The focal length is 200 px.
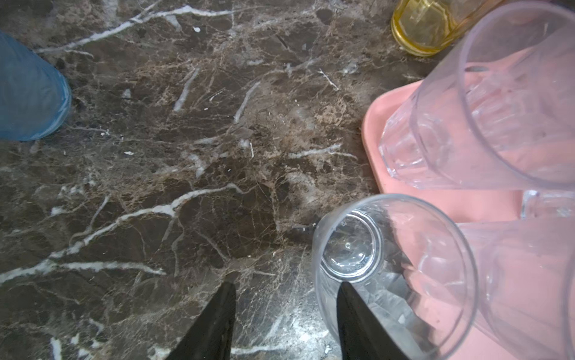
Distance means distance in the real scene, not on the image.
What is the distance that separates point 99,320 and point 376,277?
0.22 metres

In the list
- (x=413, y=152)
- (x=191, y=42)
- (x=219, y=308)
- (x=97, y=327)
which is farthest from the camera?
(x=191, y=42)

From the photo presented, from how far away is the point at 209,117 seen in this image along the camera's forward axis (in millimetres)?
178

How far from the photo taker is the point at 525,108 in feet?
0.42

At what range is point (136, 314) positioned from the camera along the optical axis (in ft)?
0.51

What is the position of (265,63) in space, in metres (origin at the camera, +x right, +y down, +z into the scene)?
(-0.020, -0.100, 0.187)

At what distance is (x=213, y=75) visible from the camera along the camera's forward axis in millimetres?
183

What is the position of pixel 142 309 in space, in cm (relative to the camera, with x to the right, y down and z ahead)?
(-11.3, 9.4, 15.7)

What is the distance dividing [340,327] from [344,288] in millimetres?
16

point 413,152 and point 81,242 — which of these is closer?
point 413,152

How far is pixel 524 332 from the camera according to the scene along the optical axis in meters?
0.09

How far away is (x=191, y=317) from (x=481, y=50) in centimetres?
25.3

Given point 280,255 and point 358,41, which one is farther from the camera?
point 358,41

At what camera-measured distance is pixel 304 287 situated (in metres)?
0.17

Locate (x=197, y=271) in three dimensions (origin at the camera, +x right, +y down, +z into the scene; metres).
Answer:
(-0.072, 0.069, 0.162)

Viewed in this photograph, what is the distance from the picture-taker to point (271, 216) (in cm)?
17.0

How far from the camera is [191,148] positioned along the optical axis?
0.570 ft

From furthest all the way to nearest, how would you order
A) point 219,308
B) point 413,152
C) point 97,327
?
point 97,327 > point 413,152 > point 219,308

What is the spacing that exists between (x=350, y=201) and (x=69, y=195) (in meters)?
0.23

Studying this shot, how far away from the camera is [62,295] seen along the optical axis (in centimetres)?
15.5

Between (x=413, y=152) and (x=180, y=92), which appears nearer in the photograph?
(x=413, y=152)

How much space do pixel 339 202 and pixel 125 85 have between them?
211 mm

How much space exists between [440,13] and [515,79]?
0.10 meters
